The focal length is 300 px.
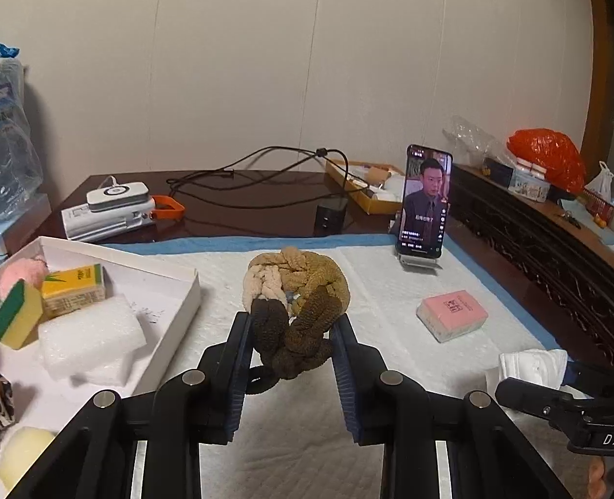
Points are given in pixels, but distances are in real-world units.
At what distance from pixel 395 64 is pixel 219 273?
29.05 inches

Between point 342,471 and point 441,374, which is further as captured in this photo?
point 441,374

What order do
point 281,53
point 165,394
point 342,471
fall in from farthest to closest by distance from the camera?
1. point 281,53
2. point 342,471
3. point 165,394

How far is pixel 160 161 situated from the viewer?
683mm

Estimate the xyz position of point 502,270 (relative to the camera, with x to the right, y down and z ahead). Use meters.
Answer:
(0.343, 0.036, 0.444)

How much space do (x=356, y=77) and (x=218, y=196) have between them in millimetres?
486

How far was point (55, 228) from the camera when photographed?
1.214 ft

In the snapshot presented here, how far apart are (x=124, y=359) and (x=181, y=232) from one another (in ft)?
0.827

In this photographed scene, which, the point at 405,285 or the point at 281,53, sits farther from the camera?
the point at 281,53

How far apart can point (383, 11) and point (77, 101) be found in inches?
33.22

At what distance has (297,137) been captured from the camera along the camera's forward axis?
747 mm

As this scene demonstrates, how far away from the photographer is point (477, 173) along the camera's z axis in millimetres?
835

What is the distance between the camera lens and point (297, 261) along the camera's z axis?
0.427 ft

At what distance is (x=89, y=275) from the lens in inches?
9.88

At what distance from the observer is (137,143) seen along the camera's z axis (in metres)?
0.640

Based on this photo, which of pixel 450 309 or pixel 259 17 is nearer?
pixel 450 309

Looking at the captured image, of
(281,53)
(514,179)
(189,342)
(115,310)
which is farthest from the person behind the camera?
(514,179)

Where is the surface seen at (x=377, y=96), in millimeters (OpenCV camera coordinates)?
(198, -420, 736)

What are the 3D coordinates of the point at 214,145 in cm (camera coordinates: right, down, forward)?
(-23.1, -26.4, 70.2)

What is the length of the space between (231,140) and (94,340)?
0.635 metres

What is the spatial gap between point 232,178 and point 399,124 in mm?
500

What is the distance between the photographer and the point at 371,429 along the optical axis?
0.066 metres

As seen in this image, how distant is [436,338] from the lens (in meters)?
0.291
